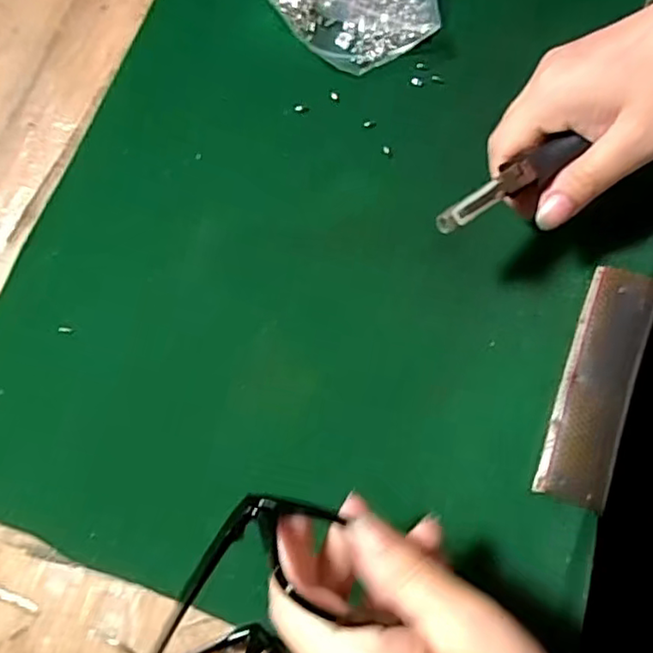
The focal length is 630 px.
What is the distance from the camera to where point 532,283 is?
1.033 ft

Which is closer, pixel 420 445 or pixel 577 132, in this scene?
pixel 577 132

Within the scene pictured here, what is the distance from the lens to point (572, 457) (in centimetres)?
28.9

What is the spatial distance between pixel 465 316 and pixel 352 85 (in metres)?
0.14

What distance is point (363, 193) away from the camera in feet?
1.10

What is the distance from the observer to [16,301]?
1.114 ft

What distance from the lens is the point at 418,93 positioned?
0.34 meters

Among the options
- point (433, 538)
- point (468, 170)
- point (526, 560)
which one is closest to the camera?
point (433, 538)

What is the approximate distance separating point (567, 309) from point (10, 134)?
1.035ft

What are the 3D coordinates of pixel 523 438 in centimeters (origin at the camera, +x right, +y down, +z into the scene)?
(9.8, 5.5, 30.1)

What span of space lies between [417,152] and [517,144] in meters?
0.07

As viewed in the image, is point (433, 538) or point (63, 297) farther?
point (63, 297)

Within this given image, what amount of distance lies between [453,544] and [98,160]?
27.2 centimetres

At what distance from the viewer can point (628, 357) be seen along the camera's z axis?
298 mm

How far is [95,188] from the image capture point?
34.7 centimetres

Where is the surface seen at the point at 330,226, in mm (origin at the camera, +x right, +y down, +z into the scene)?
(5, -53, 332)

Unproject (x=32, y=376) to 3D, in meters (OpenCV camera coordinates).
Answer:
(-0.144, 0.024, 0.330)

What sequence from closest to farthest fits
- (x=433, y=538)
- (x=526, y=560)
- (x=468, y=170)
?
(x=433, y=538) < (x=526, y=560) < (x=468, y=170)

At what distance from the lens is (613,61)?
0.24m

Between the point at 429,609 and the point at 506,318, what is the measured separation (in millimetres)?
159

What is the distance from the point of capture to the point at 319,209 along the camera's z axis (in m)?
0.34

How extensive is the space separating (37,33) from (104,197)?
0.11 meters
